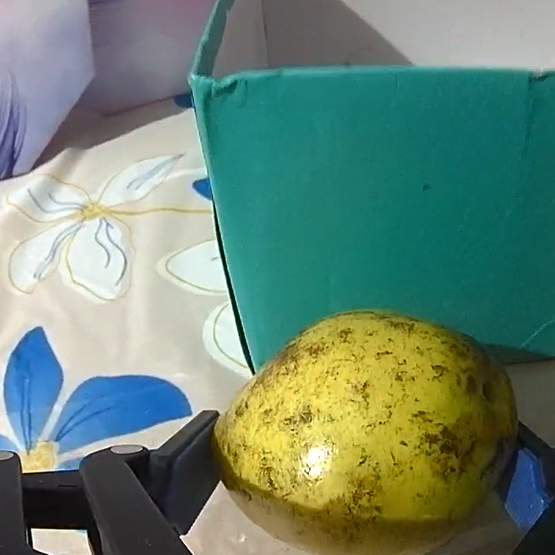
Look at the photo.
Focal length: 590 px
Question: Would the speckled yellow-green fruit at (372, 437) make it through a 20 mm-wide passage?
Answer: No.

